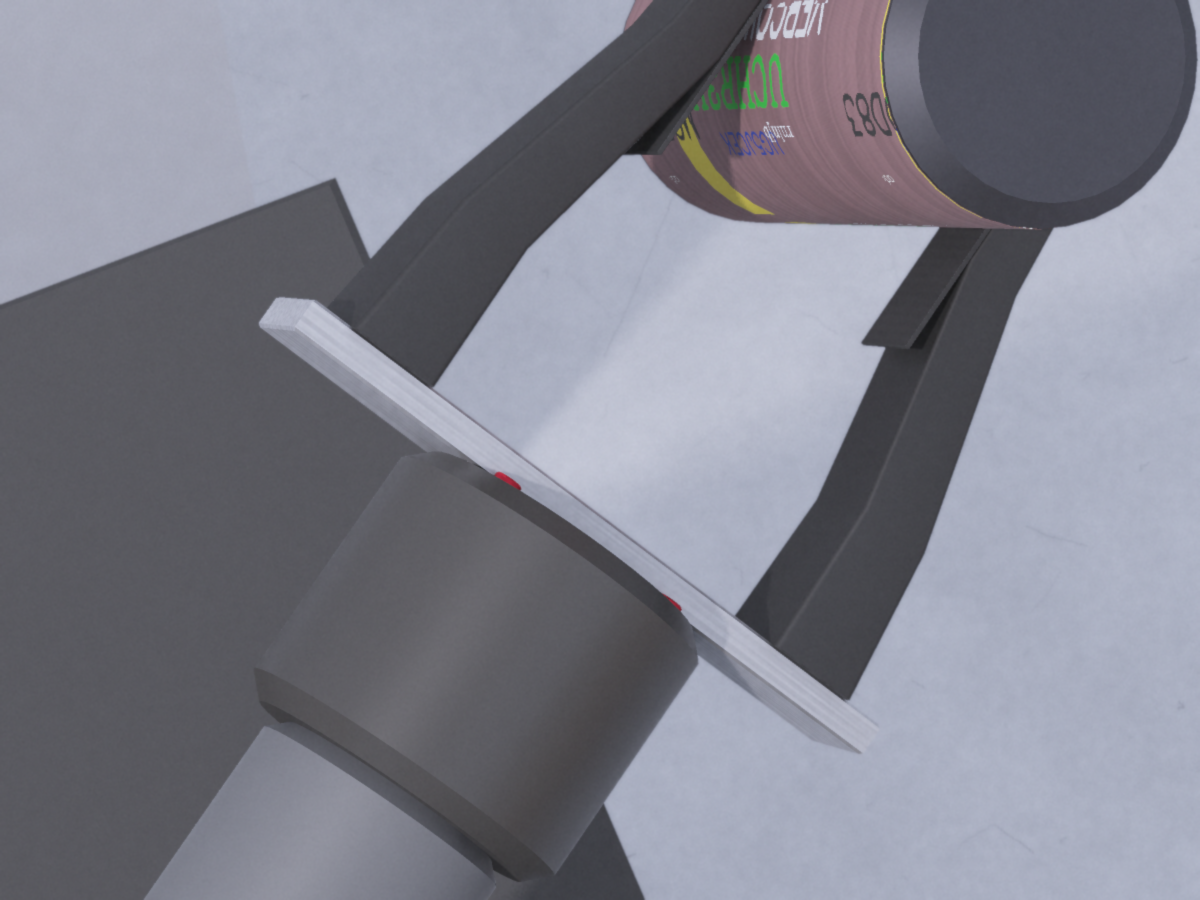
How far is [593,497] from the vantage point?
174.4 centimetres

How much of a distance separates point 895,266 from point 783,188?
3.049ft

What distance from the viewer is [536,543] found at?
803 millimetres

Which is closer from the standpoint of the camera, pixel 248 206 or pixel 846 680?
pixel 846 680

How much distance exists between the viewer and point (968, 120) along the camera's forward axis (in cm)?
78.0

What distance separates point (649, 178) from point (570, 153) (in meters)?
0.97

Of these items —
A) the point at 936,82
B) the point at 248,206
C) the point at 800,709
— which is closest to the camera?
the point at 936,82

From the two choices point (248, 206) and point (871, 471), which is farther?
point (248, 206)

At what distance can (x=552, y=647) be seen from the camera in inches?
31.57

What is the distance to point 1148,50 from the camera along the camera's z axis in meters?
0.79

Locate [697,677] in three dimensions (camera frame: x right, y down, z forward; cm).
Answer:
(3.3, 7.7, 172.1)

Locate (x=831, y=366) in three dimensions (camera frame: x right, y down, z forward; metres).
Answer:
(0.080, -0.029, 1.760)

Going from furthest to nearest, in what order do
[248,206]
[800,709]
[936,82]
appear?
[248,206]
[800,709]
[936,82]

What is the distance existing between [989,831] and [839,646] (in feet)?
2.87

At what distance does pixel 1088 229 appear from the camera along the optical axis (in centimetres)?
177.8

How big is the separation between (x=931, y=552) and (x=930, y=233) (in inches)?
4.66

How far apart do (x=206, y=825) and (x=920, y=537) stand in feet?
0.42

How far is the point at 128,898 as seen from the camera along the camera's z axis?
96.2cm

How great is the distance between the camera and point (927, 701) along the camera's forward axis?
5.635 ft

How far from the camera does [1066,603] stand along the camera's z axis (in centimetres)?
172.9

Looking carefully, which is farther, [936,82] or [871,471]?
[871,471]

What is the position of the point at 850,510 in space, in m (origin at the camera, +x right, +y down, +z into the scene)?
(0.042, 0.010, 0.842)

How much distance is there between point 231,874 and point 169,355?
0.22 m
